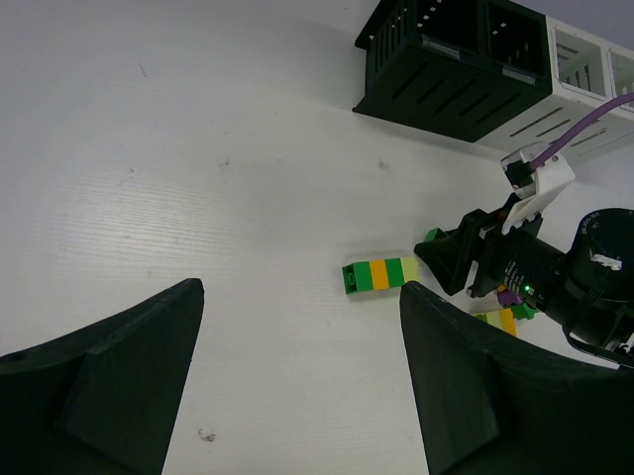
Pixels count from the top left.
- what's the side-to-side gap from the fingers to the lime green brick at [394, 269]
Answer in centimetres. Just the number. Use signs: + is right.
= +9
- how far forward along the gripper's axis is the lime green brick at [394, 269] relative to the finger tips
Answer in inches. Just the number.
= 7
